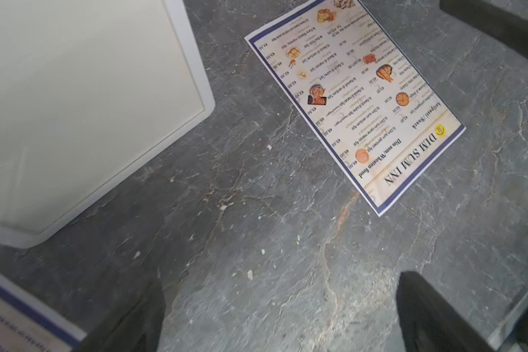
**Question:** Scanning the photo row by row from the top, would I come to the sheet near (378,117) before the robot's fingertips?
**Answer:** Yes.

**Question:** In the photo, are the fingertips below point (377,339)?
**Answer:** No.

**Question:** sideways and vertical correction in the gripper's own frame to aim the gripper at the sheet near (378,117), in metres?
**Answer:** It's 0.104 metres right and 0.027 metres down.

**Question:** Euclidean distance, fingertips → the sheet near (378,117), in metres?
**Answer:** 0.231 metres from the fingertips.

